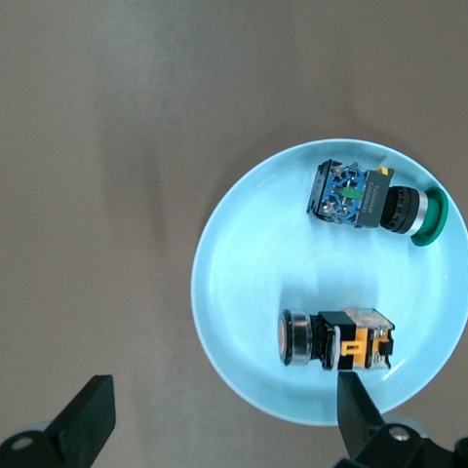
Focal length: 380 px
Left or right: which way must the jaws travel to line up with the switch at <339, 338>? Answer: Looks like right.
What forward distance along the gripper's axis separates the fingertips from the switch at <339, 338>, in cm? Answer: Approx. 5.6 cm.
